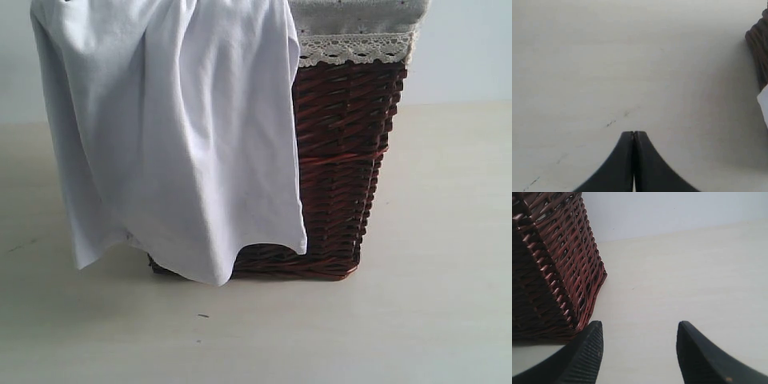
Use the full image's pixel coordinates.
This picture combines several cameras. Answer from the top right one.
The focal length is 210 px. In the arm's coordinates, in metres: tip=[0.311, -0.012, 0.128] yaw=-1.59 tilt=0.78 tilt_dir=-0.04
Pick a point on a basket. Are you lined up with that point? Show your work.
Basket: pixel (757, 46)
Where the gripper would land if it went straight down: (630, 167)
Offset right in the picture: about 0.179 m
Offset up in the picture: about 0.162 m
Picture right, in the arm's axes = (cos(yaw), sin(yaw)) = (cos(-1.59), sin(-1.59)) = (-0.019, -1.000)
Picture up, in the arm's axes = (-sin(yaw), cos(yaw)) = (1.000, -0.019)
Move = offset right * picture right + offset up * picture up = 0.179 * (-0.019, -1.000) + 0.162 * (1.000, -0.019) = (0.159, -0.182) m
New position = tip + move = (0.311, -0.012) + (0.159, -0.182) = (0.470, -0.194) m
Distance to move = sqrt(0.159^2 + (-0.182)^2) = 0.242 m
Lined up (within 0.02 m)? 0.242 >= 0.02, so no
